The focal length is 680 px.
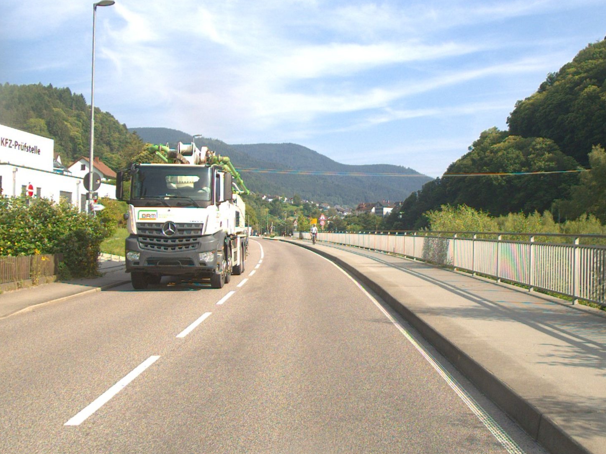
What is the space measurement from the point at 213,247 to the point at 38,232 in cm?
597

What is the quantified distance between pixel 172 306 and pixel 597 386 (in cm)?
975

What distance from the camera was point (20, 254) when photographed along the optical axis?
19.6m

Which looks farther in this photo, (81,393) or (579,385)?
(81,393)

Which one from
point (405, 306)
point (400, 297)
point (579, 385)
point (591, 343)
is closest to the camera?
point (579, 385)

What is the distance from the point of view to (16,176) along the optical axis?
3794 centimetres

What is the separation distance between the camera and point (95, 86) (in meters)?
21.2

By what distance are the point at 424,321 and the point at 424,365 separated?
100 inches

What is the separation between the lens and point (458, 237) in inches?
831

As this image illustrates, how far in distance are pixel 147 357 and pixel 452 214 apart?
648 inches

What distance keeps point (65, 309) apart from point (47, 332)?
10.7 feet

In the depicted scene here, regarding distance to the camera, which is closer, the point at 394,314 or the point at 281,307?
the point at 394,314

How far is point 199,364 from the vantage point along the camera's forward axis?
25.7 feet

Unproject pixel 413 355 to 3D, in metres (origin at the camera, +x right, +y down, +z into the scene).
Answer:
(1.38, 1.53, 8.40)

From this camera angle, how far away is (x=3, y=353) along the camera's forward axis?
8.57m

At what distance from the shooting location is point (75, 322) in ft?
37.8

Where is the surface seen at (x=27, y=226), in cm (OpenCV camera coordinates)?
(-807, -1, 2007)

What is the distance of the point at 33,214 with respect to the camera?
2105 centimetres

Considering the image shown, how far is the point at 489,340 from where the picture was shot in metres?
8.21

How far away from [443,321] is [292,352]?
8.44ft

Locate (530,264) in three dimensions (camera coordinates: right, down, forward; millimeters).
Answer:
(4931, 781, 14500)

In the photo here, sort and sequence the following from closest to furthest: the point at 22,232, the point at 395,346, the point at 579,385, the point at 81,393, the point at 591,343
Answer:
the point at 579,385, the point at 81,393, the point at 591,343, the point at 395,346, the point at 22,232

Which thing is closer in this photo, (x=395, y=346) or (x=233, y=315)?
(x=395, y=346)
